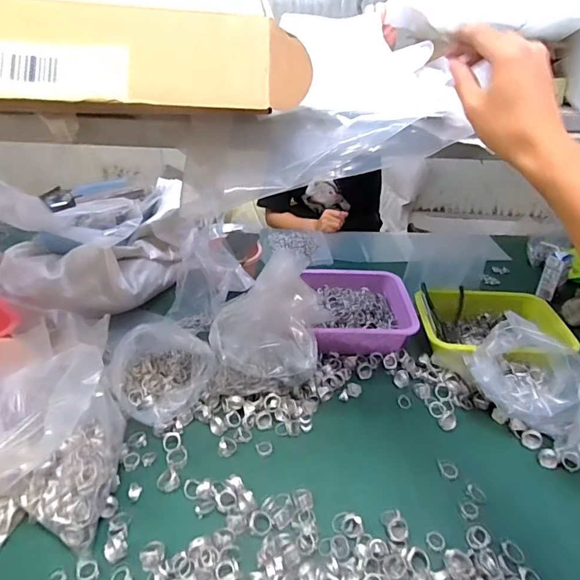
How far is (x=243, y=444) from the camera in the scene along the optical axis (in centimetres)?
68.5

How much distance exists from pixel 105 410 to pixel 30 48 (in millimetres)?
455

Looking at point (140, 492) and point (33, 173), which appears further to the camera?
point (33, 173)

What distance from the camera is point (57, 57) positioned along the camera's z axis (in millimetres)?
357

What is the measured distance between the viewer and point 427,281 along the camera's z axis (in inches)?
37.09

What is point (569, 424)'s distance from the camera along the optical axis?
65.4 cm

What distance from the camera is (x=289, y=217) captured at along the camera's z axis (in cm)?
146.0

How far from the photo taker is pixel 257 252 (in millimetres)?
1026

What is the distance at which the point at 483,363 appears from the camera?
0.694 m

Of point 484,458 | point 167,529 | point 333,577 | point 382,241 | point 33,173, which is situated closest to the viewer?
point 333,577

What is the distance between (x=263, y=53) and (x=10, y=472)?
546 mm

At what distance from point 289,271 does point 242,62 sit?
49.0 centimetres

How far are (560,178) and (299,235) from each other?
39.18 inches

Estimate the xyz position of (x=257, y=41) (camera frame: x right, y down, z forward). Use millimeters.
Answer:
(-27, -216, 372)

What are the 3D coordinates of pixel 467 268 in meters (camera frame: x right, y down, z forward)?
(0.374, -0.048, 0.919)

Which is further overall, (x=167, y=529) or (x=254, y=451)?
(x=254, y=451)

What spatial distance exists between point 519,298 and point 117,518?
789mm

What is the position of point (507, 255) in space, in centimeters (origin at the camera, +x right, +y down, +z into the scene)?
(60.8, -9.9, 121.4)

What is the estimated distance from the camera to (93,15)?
0.357 metres

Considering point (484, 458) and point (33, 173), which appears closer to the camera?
point (484, 458)

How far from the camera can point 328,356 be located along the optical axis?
2.763 feet

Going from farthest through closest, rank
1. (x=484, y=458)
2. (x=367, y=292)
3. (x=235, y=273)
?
(x=367, y=292) > (x=235, y=273) > (x=484, y=458)

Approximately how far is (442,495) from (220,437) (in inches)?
12.70
